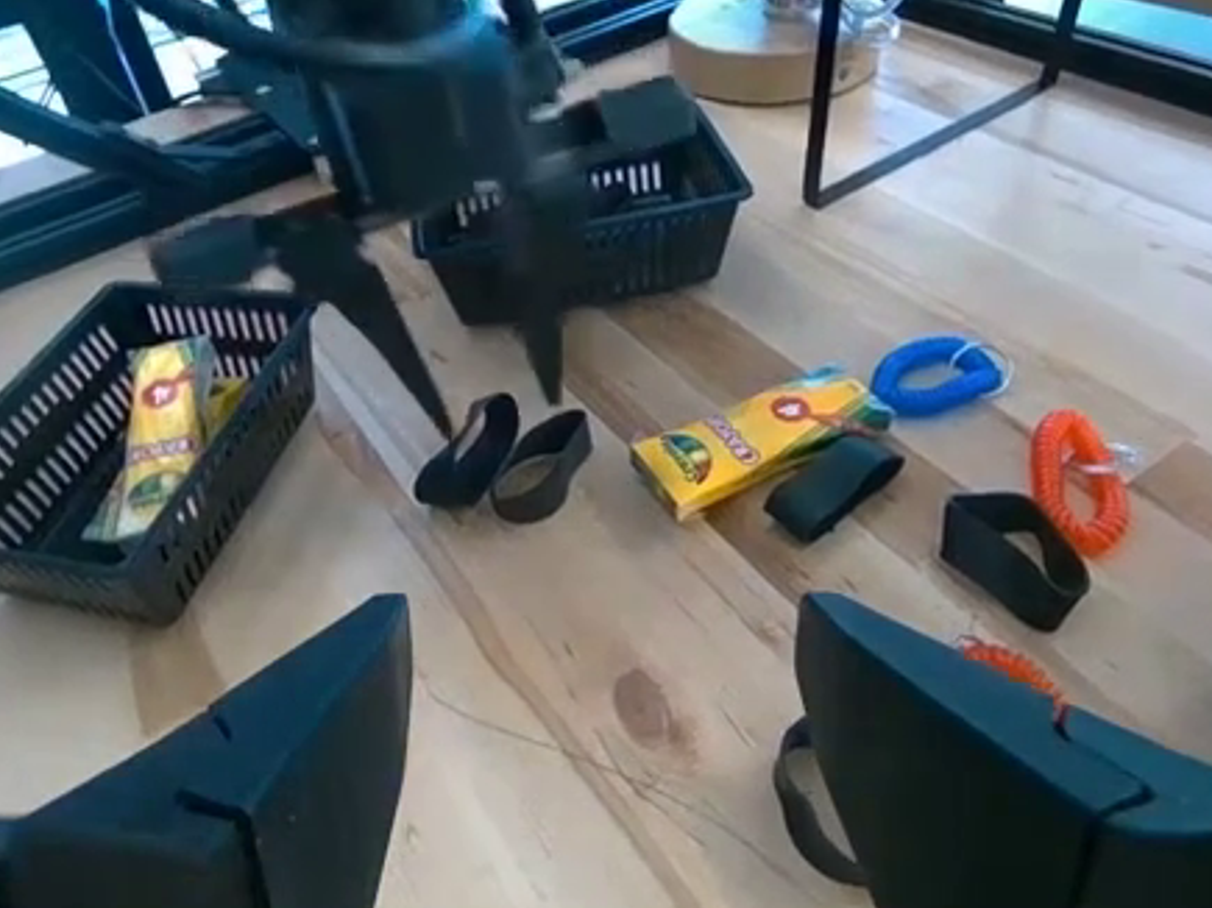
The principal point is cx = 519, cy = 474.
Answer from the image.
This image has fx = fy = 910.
Where would the orange coil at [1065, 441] be in the camera's coordinate system (x right, y down, z forward)? Give x, y, z in mm.
201, -10, 342
Express the location of the yellow packet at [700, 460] relative to the camera as a 3D vector in mm, with the axes being x right, y down, z forward.
62, -3, 344
